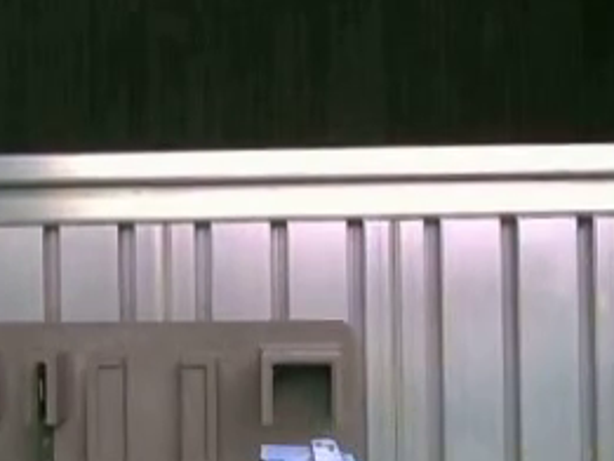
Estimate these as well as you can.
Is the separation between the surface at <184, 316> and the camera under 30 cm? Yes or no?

no

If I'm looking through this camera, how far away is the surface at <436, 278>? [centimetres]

48.7 cm

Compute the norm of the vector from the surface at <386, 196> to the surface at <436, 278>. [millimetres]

50 mm

